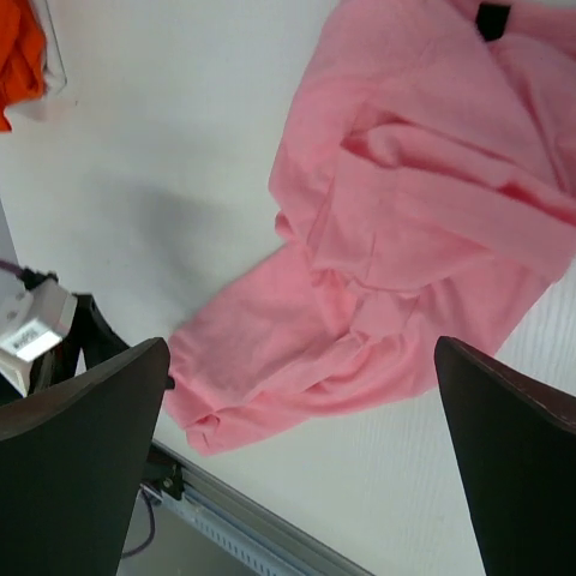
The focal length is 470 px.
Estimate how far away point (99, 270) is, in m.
0.59
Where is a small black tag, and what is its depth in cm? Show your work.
Position in the image: (490, 29)
Edges: (477, 18), (505, 25)
Size in the image = sqrt((505 - 477)^2 + (25 - 18)^2) = 29 px
Physical size: about 1.5 cm
Distance from the camera = focal length * physical size / size in the image = 470 * 1.5 / 29 = 24.3 cm
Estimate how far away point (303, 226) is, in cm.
32.4
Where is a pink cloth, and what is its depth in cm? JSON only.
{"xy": [450, 162], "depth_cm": 25.4}
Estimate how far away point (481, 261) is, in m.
0.28
